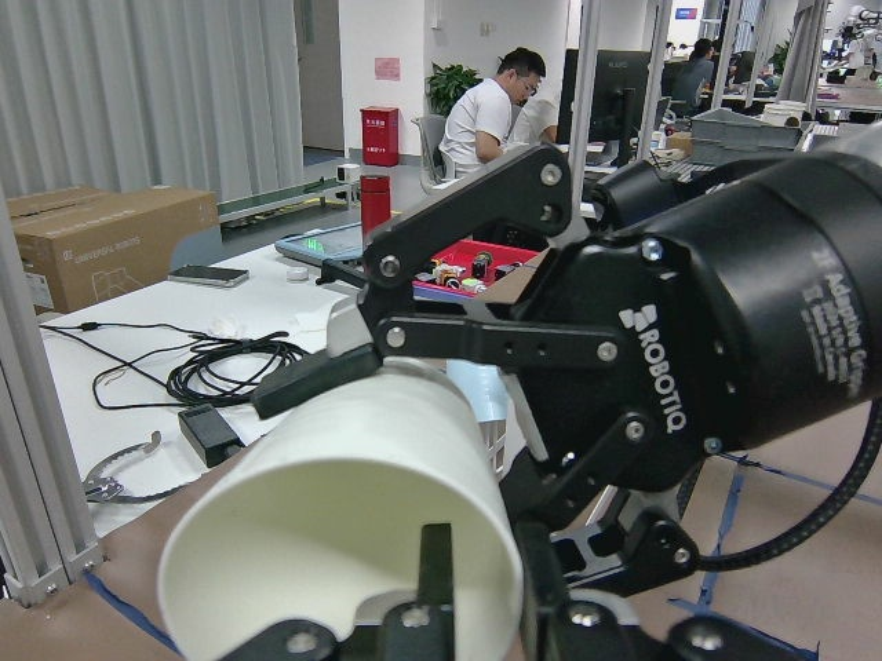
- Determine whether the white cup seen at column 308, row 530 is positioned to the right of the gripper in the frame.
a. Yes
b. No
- b
